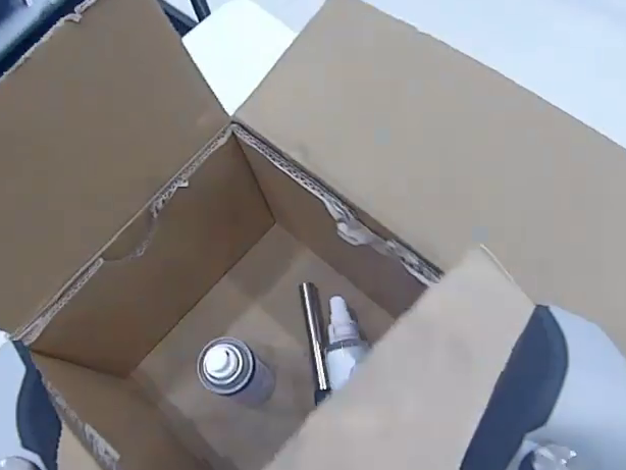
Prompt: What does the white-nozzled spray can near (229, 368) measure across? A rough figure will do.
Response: 5 centimeters

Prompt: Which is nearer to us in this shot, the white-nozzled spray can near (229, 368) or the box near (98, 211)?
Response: The box

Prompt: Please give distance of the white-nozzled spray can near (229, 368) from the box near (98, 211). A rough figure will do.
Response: 17 centimeters

